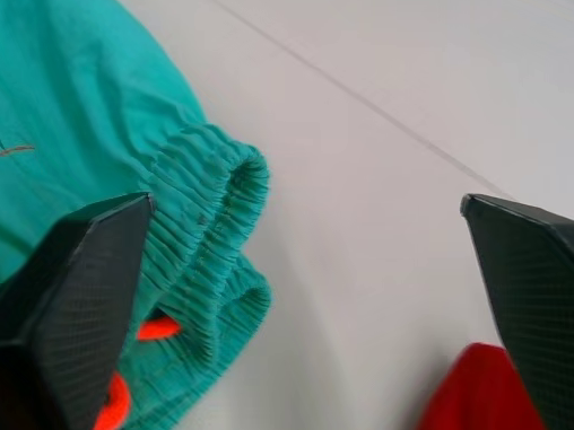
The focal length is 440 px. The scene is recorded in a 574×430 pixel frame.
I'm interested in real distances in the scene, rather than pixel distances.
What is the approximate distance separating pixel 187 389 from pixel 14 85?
0.12 meters

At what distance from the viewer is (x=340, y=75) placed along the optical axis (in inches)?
9.78

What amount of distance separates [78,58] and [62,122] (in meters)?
0.03

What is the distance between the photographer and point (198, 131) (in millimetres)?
122

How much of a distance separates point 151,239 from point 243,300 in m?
0.04

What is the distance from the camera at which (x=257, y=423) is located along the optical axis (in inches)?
5.18

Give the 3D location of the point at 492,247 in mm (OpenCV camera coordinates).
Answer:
(42, 7, 91)

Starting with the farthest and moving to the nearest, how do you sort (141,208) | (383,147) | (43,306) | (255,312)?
(383,147) > (255,312) > (141,208) > (43,306)

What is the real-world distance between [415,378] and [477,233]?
0.07 metres

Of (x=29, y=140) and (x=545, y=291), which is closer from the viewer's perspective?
(x=545, y=291)

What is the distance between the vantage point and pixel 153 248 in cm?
11.1

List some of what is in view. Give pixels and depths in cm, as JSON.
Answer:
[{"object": "orange tag", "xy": [155, 326], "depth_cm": 11.7}]

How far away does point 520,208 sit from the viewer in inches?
3.35

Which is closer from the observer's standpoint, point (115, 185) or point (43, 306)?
point (43, 306)

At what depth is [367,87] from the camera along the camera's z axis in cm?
24.8

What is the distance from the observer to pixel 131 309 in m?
0.09

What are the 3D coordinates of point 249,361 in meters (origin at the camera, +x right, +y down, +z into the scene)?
(-0.012, 0.046, 0.141)

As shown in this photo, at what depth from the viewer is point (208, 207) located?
0.12 meters
